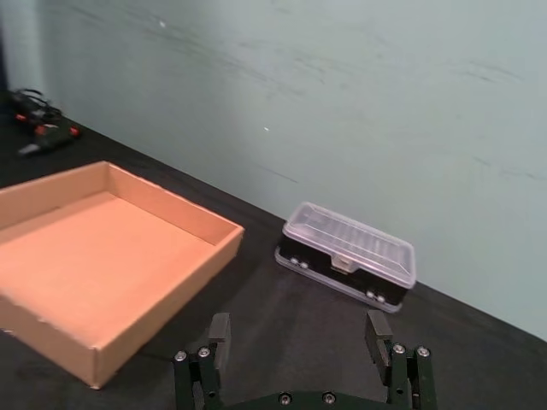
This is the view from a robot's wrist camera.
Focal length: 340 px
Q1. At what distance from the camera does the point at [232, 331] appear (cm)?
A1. 29.9 cm

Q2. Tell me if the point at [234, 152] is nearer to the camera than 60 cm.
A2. no

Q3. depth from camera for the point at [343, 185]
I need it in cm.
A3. 72.6 cm

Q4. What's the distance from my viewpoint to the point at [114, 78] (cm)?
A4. 88.4 cm

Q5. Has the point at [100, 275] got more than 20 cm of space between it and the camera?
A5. yes

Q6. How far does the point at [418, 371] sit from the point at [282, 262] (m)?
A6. 0.277 m

